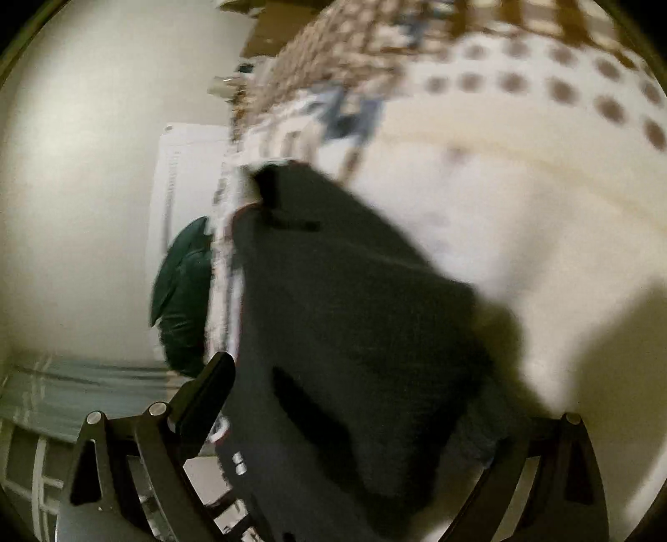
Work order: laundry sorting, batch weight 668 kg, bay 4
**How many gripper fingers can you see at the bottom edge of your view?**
Two gripper fingers are visible.

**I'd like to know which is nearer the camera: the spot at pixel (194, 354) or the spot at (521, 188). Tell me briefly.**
Looks like the spot at (521, 188).

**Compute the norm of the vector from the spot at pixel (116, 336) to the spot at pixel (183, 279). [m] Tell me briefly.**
About 1.05 m apart.

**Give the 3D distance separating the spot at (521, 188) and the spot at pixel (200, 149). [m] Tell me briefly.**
It's about 1.72 m.

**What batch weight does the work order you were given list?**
The work order lists a batch weight of 668 kg.

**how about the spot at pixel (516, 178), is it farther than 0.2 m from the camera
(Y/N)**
N

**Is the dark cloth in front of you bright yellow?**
No, the cloth is dark grey or black.

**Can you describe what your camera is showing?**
A dark, crumpled piece of cloth lies on a pale patterned fabric with brown dots, between the black fingers of a gripper, with a dark green object, a pale wall and a greyish-blue curtain in the background.

